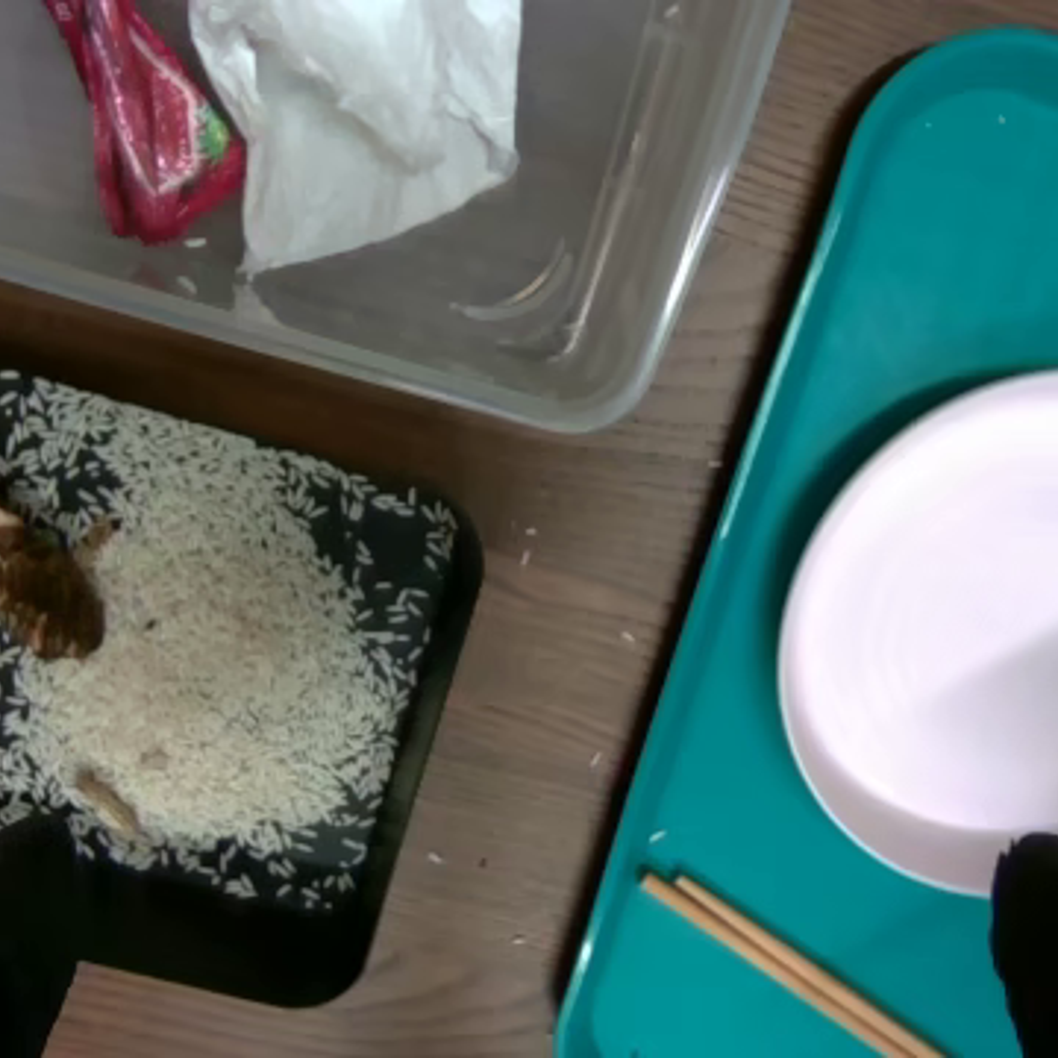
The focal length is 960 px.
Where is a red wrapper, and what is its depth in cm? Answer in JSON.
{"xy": [171, 157], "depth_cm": 27.7}
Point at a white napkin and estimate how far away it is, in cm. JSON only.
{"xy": [360, 83], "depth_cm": 26.3}
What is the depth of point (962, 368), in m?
0.322
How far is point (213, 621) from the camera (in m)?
0.328
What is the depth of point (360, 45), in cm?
26.0
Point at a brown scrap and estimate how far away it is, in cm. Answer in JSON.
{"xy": [27, 577], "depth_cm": 30.5}
